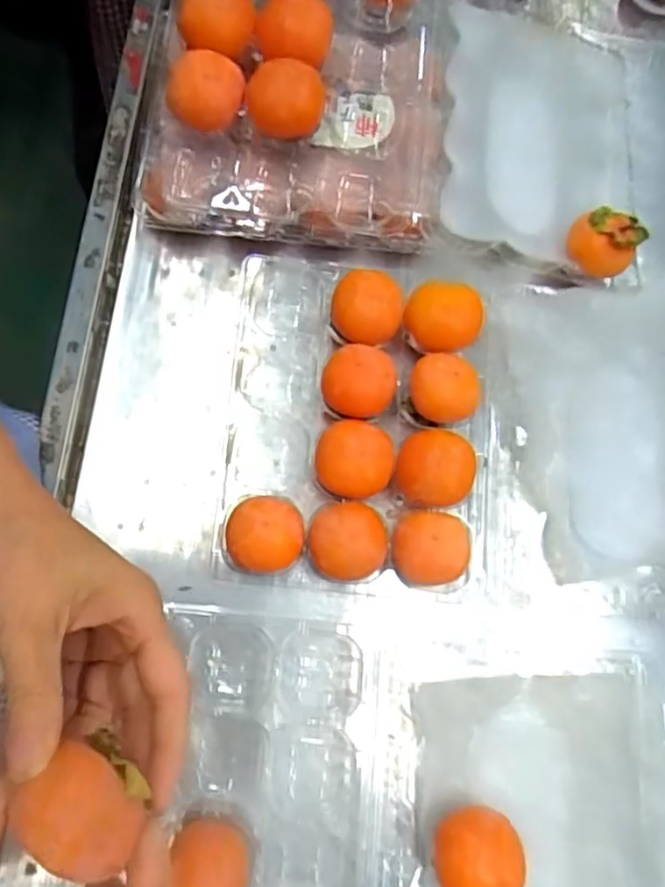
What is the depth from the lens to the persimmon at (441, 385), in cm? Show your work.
Edges: (408, 389), (482, 389)
Actual size across the view ~ 5.0 cm
Apparent size = 482 - 408 = 74 px
Focal length ~ 670 px
Depth = focal length * actual size / apparent size = 670 * 5.0 / 74 = 45.3 cm
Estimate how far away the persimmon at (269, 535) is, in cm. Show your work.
Edges: (224, 535), (305, 535)
Actual size across the view ~ 5.2 cm
Apparent size = 305 - 224 = 81 px
Depth = focal length * actual size / apparent size = 670 * 5.2 / 81 = 43.0 cm
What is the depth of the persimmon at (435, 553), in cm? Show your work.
Edges: (390, 548), (471, 548)
Actual size across the view ~ 5.1 cm
Apparent size = 471 - 390 = 81 px
Depth = focal length * actual size / apparent size = 670 * 5.1 / 81 = 42.2 cm
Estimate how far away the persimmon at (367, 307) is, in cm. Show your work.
Edges: (367, 268), (367, 345)
Actual size across the view ~ 5.3 cm
Apparent size = 345 - 268 = 77 px
Depth = focal length * actual size / apparent size = 670 * 5.3 / 77 = 46.1 cm
